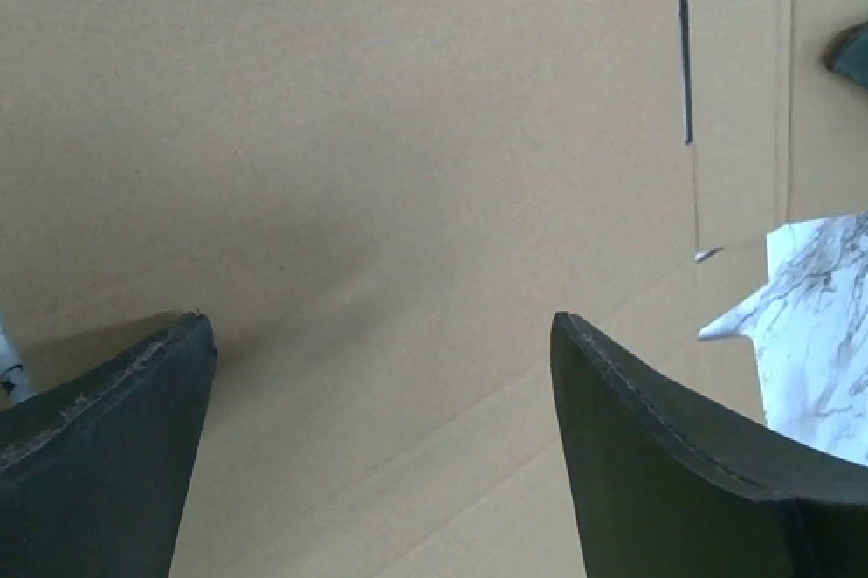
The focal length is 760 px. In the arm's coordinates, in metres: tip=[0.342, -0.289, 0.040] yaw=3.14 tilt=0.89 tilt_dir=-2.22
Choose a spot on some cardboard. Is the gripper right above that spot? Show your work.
Cardboard: pixel (296, 112)
Spot straight below the gripper: (316, 301)
Offset right in the picture ~ -0.004 m
Offset up in the picture ~ 0.041 m
Picture right, in the arm's axes = (cos(yaw), sin(yaw)) = (cos(3.14), sin(3.14)) = (-1.000, 0.002)
Picture up, in the arm's axes = (-sin(yaw), cos(yaw)) = (-0.002, -1.000)
Move = offset right * picture right + offset up * picture up = -0.004 * (-1.000, 0.002) + 0.041 * (-0.002, -1.000) = (0.004, -0.041) m
Goal = tip + move = (0.342, -0.289) + (0.004, -0.041) = (0.346, -0.330) m
Length of the move = sqrt(0.004**2 + (-0.041)**2) = 0.041 m
Lined up (within 0.02 m)? 0.041 >= 0.02, so no
